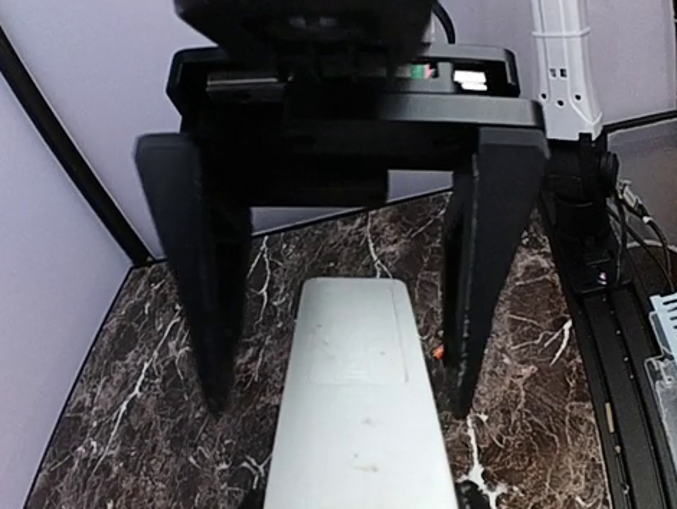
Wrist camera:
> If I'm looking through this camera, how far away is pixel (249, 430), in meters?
approx. 0.517 meters
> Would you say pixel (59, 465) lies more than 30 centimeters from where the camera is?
yes
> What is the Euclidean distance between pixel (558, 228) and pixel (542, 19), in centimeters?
approx. 24.4 centimeters
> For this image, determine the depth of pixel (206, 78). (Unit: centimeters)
approx. 13.4 centimeters
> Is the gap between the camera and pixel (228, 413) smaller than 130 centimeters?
yes
